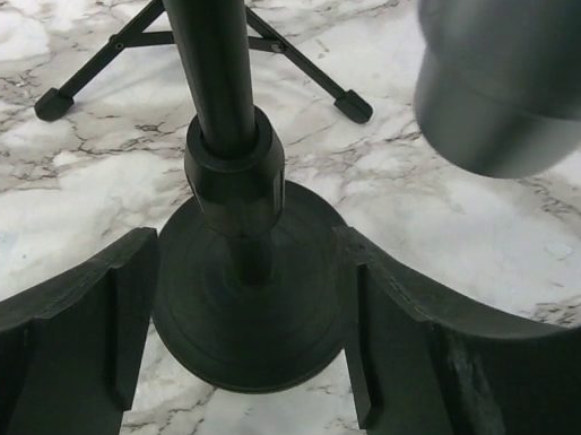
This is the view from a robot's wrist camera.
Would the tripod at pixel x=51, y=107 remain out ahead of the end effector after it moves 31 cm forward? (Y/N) N.
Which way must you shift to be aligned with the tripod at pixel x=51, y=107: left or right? Left.
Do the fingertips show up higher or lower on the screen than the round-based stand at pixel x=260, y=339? Higher.
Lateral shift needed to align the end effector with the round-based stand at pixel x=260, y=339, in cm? 0.5 cm to the right.
